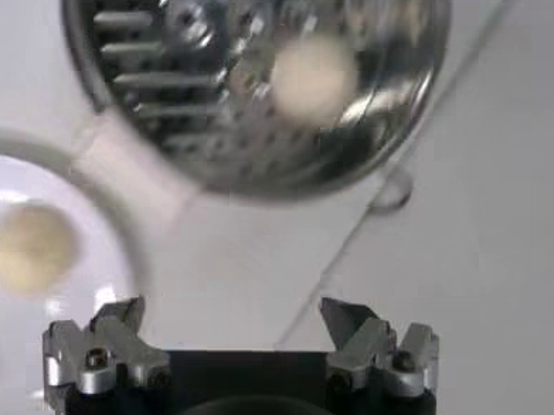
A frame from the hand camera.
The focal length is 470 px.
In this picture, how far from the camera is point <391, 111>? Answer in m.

About 0.382 metres

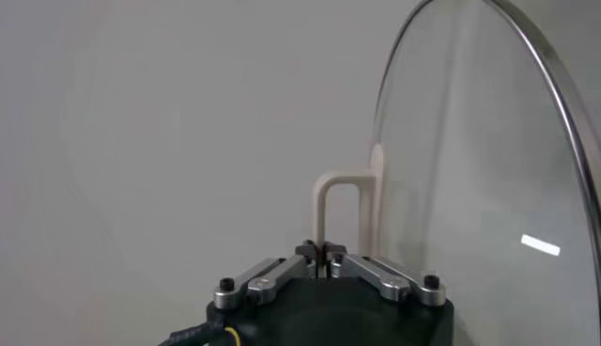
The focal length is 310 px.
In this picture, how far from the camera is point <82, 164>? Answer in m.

About 0.567 metres

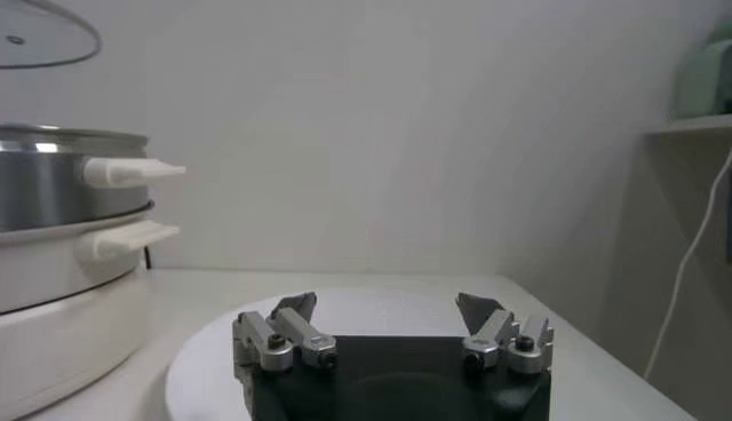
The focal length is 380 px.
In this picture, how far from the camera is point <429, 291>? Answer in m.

About 0.600 metres

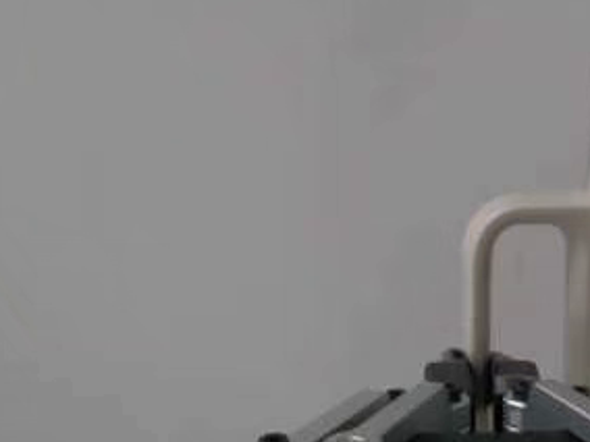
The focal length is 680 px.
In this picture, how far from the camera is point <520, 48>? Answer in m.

About 0.474 metres

